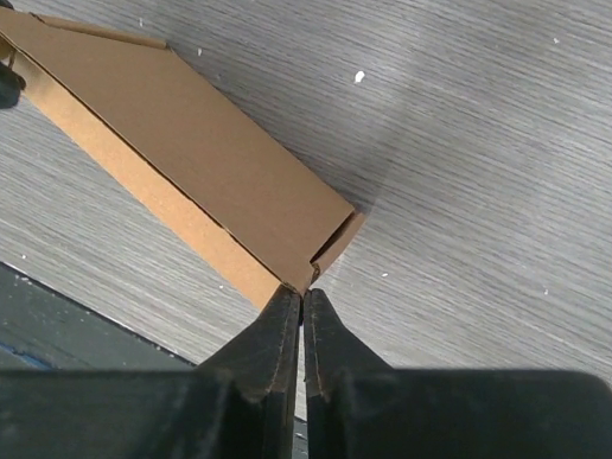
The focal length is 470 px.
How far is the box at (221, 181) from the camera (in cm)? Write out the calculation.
True size ≈ 13.3 cm
Edges: (36, 14), (322, 272)
Size in pixels = √((322 − 36)² + (272 − 14)²) = 385 px
Distance from the camera = focal length × true size ÷ size in pixels = 470 × 13.3 ÷ 385 = 16.2 cm
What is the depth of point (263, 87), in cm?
22.5
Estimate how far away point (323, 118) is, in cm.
22.2
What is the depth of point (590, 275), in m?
0.212
